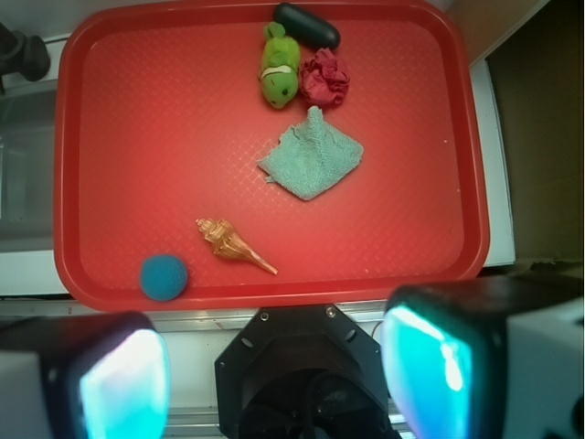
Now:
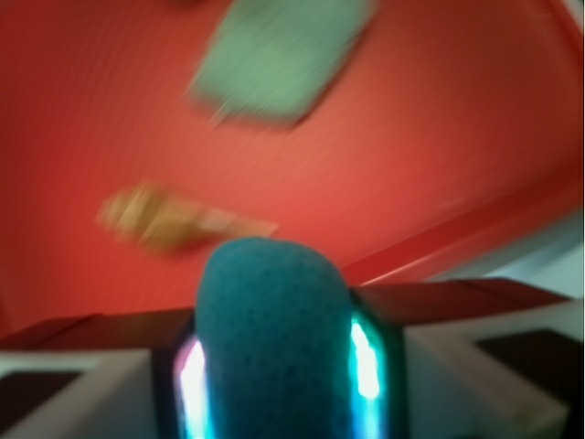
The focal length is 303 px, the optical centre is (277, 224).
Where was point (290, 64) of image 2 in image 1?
[310, 173]
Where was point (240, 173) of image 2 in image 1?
[262, 217]
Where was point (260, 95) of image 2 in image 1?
[289, 182]
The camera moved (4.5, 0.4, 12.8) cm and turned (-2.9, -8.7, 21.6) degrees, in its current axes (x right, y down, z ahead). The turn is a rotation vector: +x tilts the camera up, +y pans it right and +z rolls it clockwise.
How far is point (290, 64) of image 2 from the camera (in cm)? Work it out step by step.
Same point in image 1: (310, 173)
Lens distortion: small
Corrected for the turn = (310, 173) rotated by (2.9, 8.7, -21.6) degrees = (332, 138)
Disparity in y = 138 - 64 = 74 px
Pixels from centre = 138 - 224 = -86 px
Depth = (focal length * move down - pixels from centre * move ahead) / disparity = (303 * 0.4 - (-86) * 12.8) / 74 = (121.2 - (-1100.8)) / 74 = 1222 / 74 = 16.5 cm
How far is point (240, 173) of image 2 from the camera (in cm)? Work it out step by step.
Same point in image 1: (262, 217)
Lens distortion: small
Corrected for the turn = (262, 217) rotated by (2.9, 8.7, -21.6) degrees = (303, 199)
Disparity in x = 303 - 240 = 63 px
Pixels from centre = 303 - 277 = 26 px
Depth = (focal length * move right - pixels from centre * move ahead) / disparity = (303 * 4.5 - 26 * 12.8) / 63 = (1363.5 - 332.8) / 63 = 1030.7 / 63 = 16.4 cm
